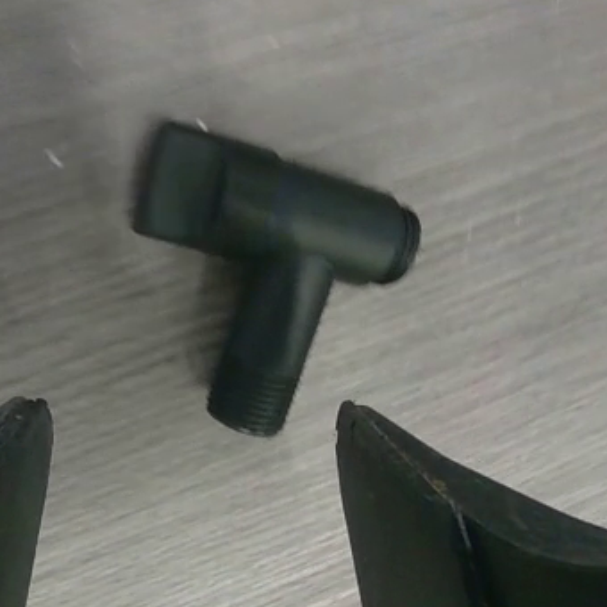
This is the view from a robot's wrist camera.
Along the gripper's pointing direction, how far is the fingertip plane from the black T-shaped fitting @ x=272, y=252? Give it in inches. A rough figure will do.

It's 1in.

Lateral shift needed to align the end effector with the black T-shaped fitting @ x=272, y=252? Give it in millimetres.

It comes to 17mm right.

